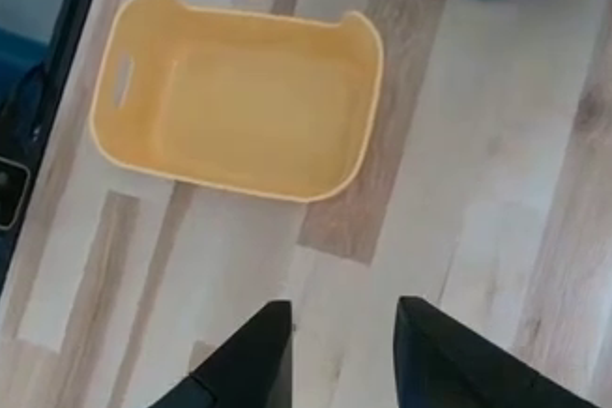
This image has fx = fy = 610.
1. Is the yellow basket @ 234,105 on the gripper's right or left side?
left
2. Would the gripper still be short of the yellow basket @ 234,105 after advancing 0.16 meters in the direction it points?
Yes.
